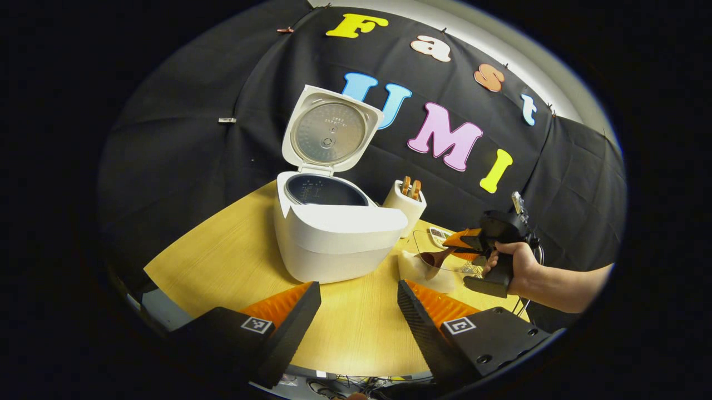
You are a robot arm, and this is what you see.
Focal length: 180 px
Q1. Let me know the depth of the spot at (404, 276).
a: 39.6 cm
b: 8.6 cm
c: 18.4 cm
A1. a

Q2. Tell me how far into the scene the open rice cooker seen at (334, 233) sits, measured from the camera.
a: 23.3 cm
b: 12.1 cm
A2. a

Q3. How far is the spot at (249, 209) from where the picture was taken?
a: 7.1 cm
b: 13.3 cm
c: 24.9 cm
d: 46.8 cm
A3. d

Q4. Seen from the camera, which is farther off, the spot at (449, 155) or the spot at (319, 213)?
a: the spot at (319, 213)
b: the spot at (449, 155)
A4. b

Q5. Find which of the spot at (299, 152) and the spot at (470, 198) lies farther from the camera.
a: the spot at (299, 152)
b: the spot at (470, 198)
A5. b

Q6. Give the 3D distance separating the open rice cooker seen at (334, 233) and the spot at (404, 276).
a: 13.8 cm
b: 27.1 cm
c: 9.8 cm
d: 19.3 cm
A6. b

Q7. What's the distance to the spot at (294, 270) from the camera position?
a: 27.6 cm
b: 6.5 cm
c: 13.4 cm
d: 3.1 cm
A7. a

